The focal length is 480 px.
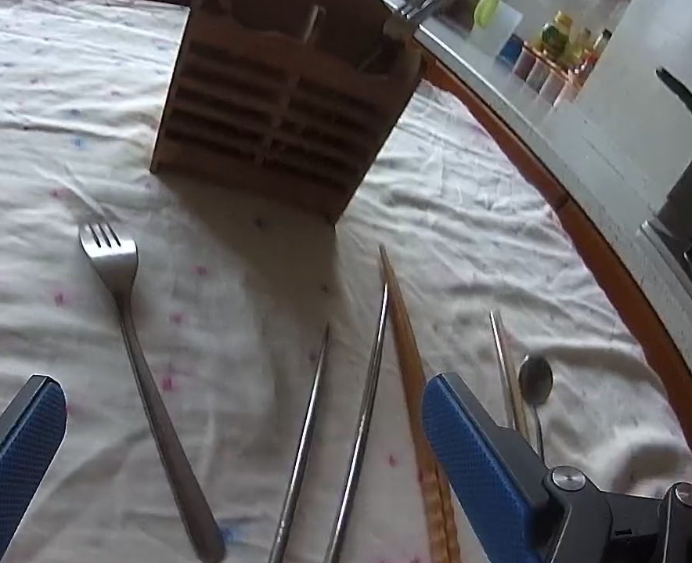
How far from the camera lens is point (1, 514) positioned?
6.3 cm

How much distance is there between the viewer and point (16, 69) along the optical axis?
1.081 feet

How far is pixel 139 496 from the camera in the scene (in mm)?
180

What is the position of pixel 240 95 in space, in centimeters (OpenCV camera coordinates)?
(-6.6, -12.1, 29.7)

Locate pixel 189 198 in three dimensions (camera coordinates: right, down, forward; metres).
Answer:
(-0.108, -0.057, 0.324)

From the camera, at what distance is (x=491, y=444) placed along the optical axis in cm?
9.0

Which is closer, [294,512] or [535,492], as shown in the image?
[535,492]

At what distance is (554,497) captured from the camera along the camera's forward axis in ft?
0.244

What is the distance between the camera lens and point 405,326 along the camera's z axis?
335 millimetres

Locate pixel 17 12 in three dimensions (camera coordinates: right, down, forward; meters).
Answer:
(-0.359, -0.308, 0.400)

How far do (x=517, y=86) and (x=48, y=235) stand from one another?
1188mm

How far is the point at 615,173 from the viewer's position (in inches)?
38.40

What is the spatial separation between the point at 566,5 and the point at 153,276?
1.751 m

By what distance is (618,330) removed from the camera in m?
0.520

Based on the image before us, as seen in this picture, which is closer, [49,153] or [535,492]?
[535,492]

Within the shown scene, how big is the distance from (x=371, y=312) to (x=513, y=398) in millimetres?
129

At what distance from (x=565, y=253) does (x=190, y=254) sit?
492 millimetres

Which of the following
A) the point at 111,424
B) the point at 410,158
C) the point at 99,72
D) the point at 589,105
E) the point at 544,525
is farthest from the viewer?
the point at 589,105

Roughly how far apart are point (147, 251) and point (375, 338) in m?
0.154

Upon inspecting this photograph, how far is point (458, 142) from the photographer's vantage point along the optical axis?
67.8cm

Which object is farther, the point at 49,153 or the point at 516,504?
the point at 49,153

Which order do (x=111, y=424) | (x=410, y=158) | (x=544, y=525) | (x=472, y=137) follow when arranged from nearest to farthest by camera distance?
(x=544, y=525) < (x=111, y=424) < (x=410, y=158) < (x=472, y=137)

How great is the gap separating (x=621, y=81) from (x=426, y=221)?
93.0 centimetres
